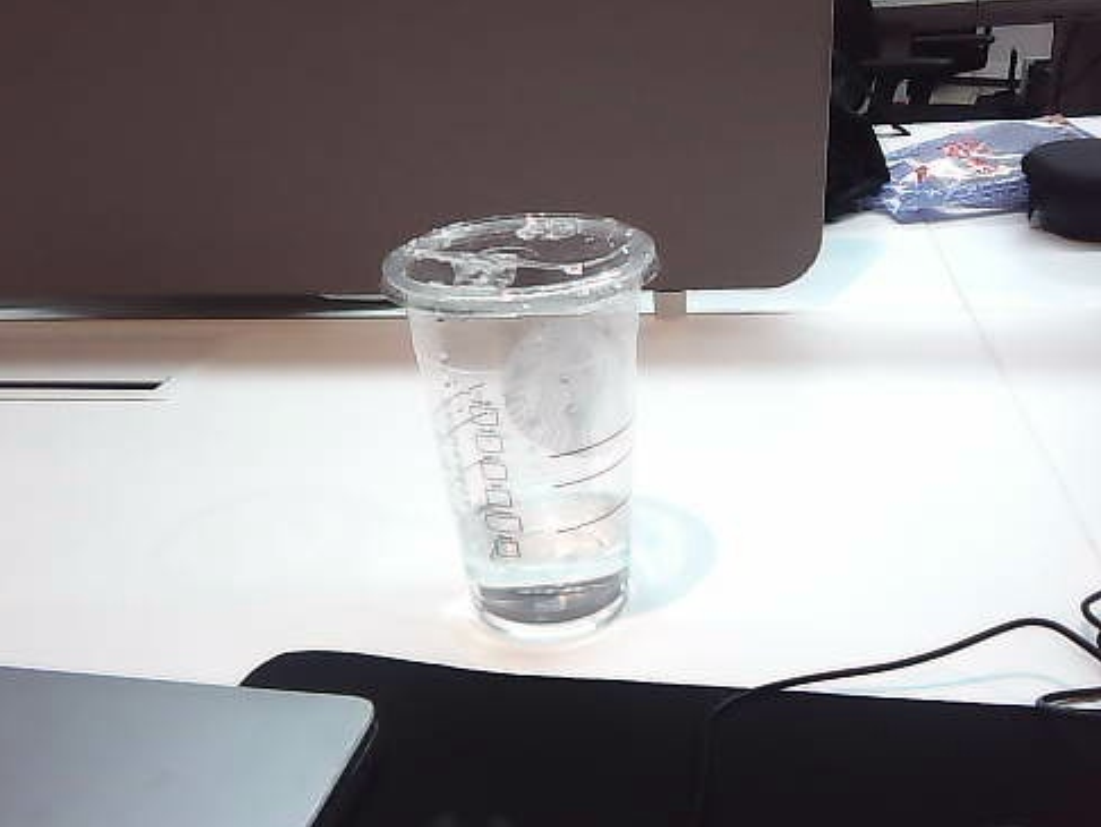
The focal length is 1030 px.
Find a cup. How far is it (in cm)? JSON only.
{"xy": [522, 302], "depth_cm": 32.7}
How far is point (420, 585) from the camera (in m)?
0.445
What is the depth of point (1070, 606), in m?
0.403
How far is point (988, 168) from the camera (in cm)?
95.8
